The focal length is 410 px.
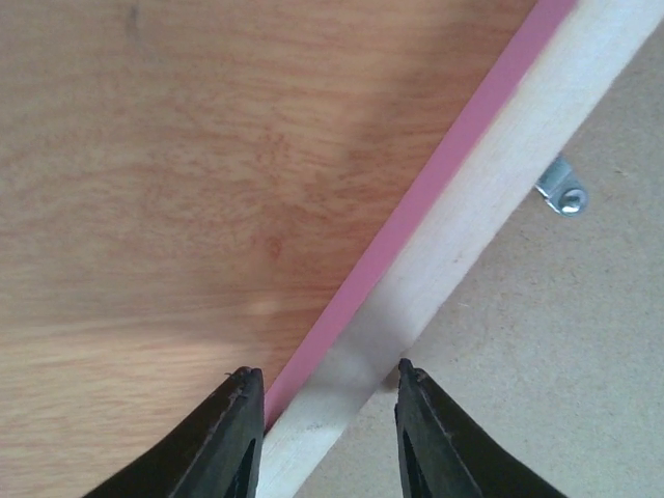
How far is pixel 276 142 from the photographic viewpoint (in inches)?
3.67

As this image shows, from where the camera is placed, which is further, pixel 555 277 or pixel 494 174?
pixel 555 277

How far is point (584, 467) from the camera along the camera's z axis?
126mm

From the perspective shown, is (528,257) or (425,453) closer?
(425,453)

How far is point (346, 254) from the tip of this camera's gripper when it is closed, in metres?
0.033

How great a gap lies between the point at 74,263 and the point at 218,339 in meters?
0.041

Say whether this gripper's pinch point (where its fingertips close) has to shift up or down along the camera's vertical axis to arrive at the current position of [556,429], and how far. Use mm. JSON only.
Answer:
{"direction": "down", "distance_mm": 21}

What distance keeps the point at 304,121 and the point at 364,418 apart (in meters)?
0.083

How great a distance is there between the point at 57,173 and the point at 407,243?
8.1cm

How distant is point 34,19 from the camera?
0.275ft

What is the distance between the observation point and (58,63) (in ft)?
0.284

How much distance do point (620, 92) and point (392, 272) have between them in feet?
0.221

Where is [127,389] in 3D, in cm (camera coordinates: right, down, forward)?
(-5.6, 4.0, 11.2)

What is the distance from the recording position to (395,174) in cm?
9.6

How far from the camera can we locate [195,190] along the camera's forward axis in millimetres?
96

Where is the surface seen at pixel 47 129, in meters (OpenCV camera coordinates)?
(-0.063, -0.026, 0.091)

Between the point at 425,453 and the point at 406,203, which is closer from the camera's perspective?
the point at 425,453

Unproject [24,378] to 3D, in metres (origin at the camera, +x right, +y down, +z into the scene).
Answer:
(-0.083, 0.036, 0.109)

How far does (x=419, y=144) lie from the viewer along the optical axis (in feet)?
0.310

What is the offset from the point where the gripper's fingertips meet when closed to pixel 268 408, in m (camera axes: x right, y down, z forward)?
(-0.016, 0.008, 0.009)

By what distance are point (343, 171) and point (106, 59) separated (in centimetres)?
5.7

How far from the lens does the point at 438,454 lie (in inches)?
2.44

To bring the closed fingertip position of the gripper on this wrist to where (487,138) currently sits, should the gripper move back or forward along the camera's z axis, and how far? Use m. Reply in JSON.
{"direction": "back", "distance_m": 0.017}

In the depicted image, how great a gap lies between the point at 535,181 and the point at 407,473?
0.065m

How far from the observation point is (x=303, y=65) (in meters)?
0.089
